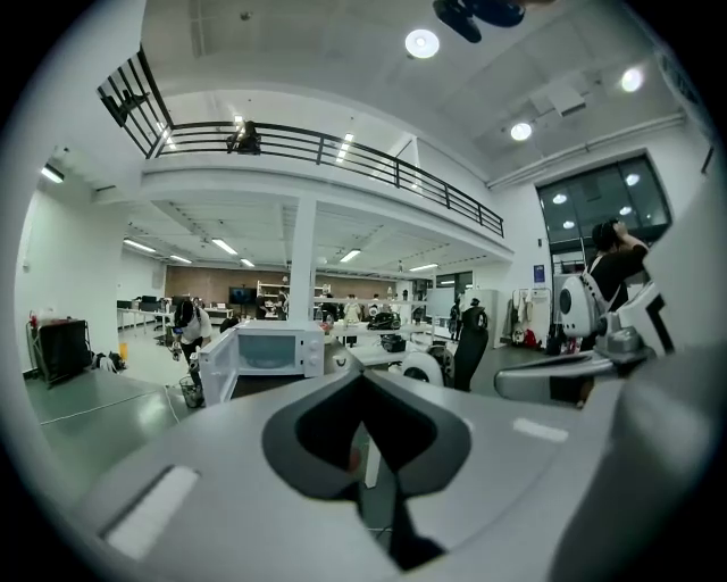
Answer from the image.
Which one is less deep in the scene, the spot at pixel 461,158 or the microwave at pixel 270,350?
The microwave at pixel 270,350
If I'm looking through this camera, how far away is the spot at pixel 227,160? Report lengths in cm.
135.4 centimetres
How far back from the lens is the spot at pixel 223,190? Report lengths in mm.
1452 millimetres
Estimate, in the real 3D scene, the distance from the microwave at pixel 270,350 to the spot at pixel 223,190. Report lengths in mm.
1931 millimetres
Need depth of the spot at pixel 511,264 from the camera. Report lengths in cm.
389.0 centimetres
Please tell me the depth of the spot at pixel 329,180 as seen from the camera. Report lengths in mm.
1834 millimetres
